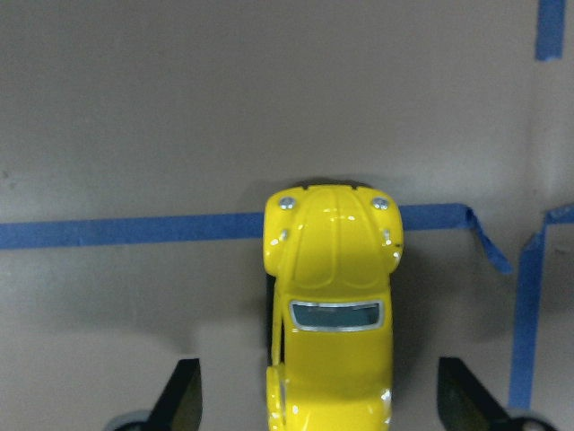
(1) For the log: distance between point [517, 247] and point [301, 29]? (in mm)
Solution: 121 millimetres
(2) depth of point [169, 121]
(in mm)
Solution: 154 millimetres
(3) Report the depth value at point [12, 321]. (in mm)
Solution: 168 millimetres
